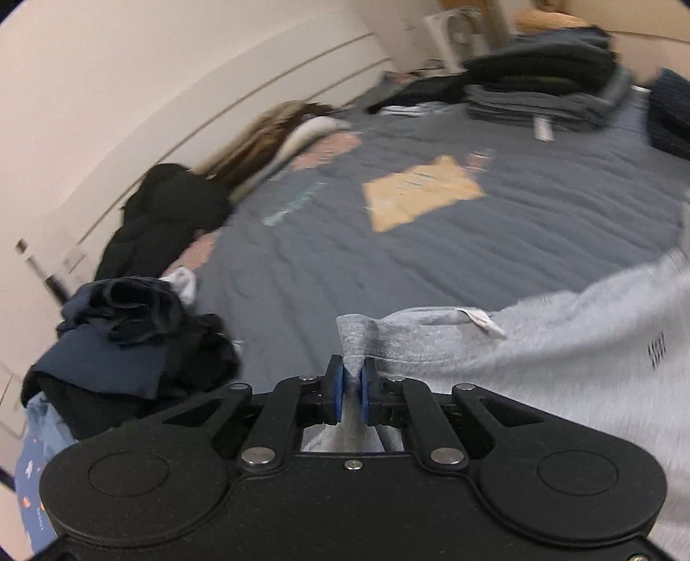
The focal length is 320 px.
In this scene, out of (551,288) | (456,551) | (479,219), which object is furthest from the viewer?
(479,219)

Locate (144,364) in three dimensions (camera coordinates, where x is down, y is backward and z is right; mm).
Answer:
(102, -339, -264)

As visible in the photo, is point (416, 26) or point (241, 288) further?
point (416, 26)

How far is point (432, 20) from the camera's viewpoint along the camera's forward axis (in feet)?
3.521

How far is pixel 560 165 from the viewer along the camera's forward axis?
14.62 inches

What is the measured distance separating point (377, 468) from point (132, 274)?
105.1 centimetres

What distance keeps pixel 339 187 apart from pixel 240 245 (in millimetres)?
254

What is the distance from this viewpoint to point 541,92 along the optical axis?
17.51 inches

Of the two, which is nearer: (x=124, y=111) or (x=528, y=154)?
(x=528, y=154)

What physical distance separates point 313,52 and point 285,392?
150.4 cm

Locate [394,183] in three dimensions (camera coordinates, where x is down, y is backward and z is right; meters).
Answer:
(-0.183, -0.562, 0.077)

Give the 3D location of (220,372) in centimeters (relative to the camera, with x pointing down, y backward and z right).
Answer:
(12.1, -40.6, -18.1)

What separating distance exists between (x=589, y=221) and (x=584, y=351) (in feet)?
0.620

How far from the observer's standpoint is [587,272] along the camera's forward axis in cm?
25.2

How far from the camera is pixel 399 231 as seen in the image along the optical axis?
0.449 m

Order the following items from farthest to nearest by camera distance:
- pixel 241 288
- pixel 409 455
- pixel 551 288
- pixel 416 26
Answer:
pixel 416 26, pixel 241 288, pixel 551 288, pixel 409 455

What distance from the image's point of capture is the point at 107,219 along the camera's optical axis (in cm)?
105.6

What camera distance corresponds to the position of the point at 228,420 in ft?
0.234

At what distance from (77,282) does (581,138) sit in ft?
6.134

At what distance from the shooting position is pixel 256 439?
6.3cm

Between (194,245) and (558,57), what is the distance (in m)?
1.041

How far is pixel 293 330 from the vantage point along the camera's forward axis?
0.406 meters

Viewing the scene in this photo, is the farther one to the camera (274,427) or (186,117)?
(186,117)
